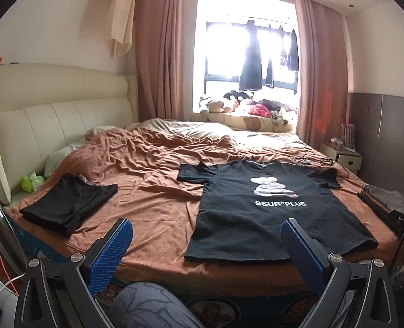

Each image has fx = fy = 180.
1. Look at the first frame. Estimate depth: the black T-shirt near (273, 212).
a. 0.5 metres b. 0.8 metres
a.
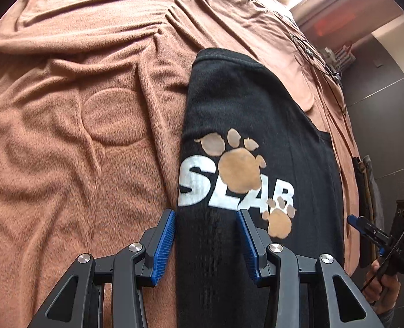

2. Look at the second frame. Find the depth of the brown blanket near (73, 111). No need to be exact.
0.1 metres
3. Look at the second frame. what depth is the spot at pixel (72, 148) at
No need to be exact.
0.1 metres
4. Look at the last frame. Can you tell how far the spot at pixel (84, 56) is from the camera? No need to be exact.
0.1 metres
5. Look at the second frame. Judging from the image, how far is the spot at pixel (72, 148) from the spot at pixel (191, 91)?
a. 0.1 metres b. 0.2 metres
a.
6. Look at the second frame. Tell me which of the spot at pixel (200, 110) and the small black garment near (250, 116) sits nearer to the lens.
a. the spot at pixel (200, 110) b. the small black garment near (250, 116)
a.
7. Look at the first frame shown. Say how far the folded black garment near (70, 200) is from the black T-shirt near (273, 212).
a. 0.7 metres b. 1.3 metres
a.
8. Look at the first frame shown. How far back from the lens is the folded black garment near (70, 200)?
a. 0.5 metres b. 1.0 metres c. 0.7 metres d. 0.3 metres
a.
